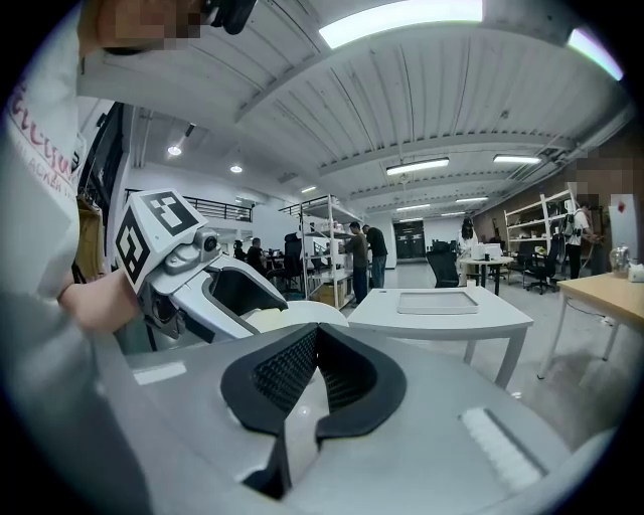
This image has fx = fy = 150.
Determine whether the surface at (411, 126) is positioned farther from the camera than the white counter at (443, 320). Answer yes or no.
Yes.
